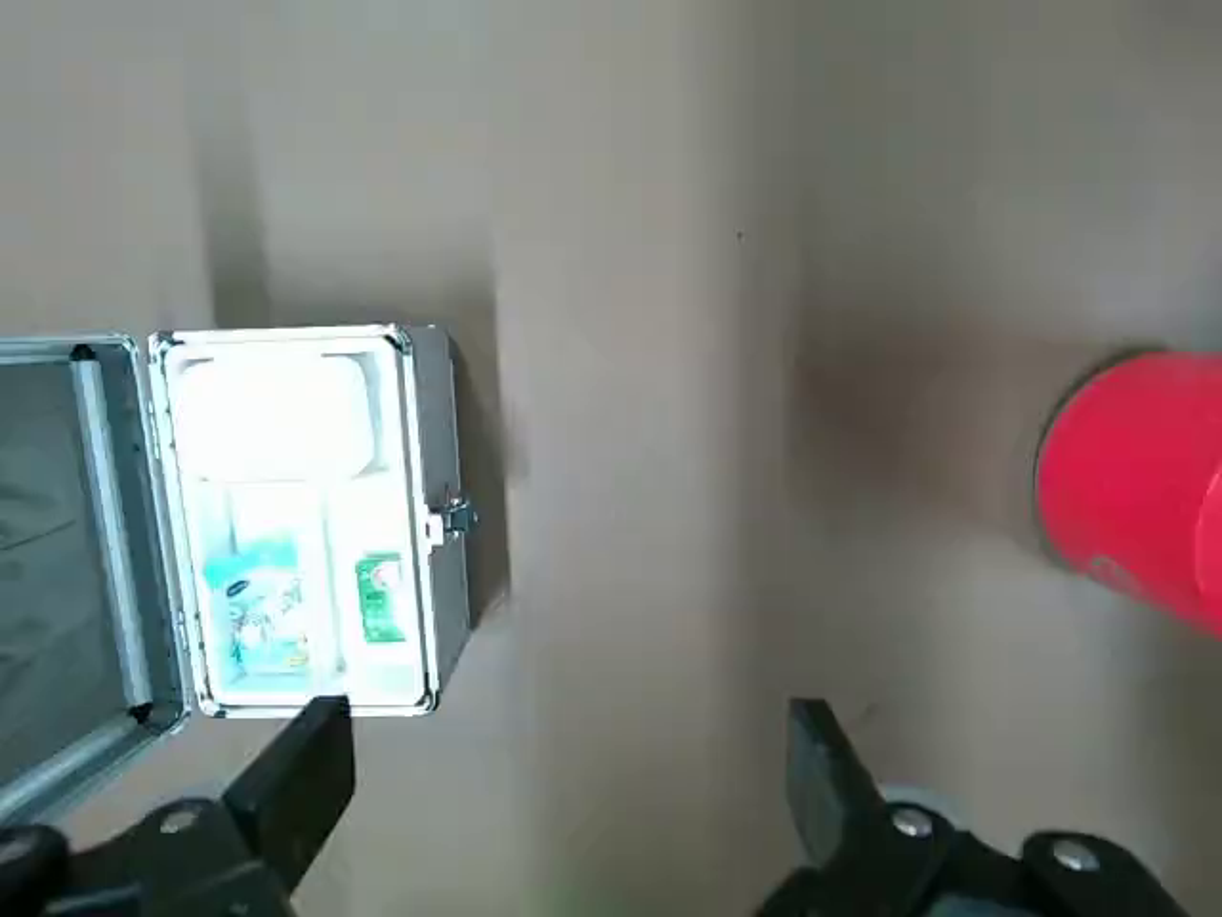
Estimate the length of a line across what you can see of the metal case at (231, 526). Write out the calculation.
True span ≈ 25.7 cm
Edge pixels: (225, 330), (238, 716)
Span in pixels = √((238 - 225)² + (716 - 330)²) = 386 px
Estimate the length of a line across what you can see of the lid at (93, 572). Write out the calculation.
True span ≈ 26.1 cm
Edge pixels: (93, 337), (93, 780)
Span in pixels = 780 - 337 = 443 px
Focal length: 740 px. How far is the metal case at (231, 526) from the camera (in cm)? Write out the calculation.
Depth = focal length × true span / span in pixels = 740 × 25.7 / 386 = 49.3 cm
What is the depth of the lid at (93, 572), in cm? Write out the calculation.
Depth = focal length × true span / span in pixels = 740 × 26.1 / 443 = 43.6 cm
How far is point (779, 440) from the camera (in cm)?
56.8
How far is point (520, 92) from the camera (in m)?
0.53
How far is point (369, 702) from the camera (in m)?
0.49
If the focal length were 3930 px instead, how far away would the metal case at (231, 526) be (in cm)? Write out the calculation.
Depth = focal length × true span / span in pixels = 3930 × 25.7 / 386 = 261.7 cm
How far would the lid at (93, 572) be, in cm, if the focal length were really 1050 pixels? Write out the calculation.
Depth = focal length × true span / span in pixels = 1050 × 26.1 / 443 = 61.9 cm
